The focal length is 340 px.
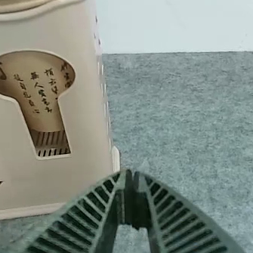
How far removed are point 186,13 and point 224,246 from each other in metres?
0.382

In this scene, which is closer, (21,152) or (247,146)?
(21,152)

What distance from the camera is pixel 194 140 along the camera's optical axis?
31.3cm

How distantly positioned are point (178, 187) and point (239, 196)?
1.86 inches

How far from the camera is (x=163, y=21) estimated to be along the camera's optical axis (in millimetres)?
434

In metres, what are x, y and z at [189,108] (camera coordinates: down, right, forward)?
(-0.019, 0.066, 0.352)

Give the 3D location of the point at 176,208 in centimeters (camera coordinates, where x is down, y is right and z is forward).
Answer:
(2.6, 1.6, 10.8)

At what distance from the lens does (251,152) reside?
0.293 m

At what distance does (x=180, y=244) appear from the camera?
9.1cm

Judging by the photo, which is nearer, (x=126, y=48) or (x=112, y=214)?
(x=112, y=214)

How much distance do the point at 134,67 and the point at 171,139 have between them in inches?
5.81

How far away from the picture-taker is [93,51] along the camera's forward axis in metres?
0.190

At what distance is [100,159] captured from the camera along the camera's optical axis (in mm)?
239

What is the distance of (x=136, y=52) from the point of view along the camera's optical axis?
0.465 metres

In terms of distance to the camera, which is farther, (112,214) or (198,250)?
(112,214)

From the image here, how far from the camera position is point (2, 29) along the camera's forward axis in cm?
17.0
